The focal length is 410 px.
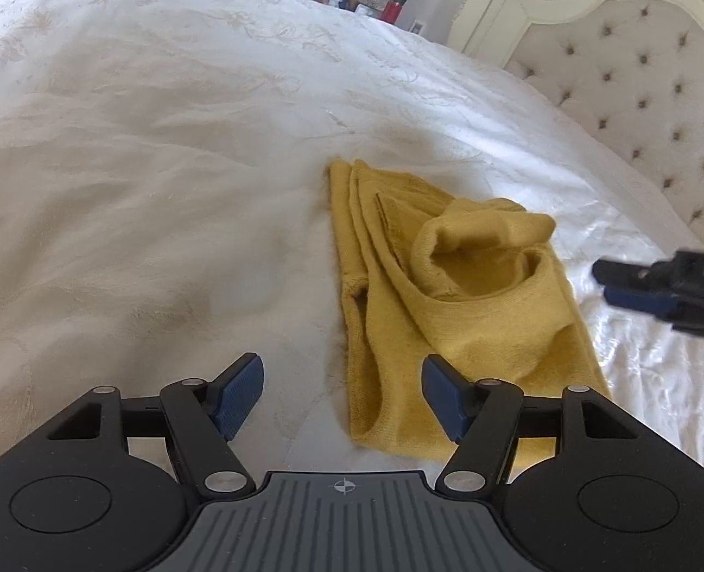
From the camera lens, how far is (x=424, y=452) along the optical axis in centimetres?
16.5

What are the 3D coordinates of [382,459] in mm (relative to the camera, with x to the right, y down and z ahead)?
(14, 75, 164)

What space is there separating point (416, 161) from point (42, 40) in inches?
15.84

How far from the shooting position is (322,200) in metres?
0.283

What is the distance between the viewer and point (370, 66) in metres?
0.554

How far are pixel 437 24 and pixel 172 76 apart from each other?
1.510 m

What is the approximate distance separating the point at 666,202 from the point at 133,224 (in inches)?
50.26

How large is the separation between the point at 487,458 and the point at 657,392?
16.56 inches

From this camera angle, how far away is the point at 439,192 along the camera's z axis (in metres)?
0.361

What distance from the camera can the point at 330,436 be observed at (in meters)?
0.162

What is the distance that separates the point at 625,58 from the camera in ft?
3.172

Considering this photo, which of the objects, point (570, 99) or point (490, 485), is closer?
point (490, 485)

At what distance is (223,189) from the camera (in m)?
0.241

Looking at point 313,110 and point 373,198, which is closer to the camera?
point 373,198

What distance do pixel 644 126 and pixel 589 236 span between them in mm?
944

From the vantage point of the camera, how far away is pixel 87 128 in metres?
0.216

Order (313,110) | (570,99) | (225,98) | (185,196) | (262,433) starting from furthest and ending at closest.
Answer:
(570,99) > (313,110) > (225,98) > (185,196) > (262,433)

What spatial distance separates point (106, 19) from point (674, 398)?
793mm

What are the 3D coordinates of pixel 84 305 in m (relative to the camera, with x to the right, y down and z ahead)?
(-0.114, 0.009, 0.146)

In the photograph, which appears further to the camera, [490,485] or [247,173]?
[247,173]

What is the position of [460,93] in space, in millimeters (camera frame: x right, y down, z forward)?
(202, -355, 672)

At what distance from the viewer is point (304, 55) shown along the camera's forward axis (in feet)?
1.540

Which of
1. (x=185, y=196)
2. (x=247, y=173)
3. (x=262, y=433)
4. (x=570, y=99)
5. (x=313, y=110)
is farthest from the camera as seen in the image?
(x=570, y=99)
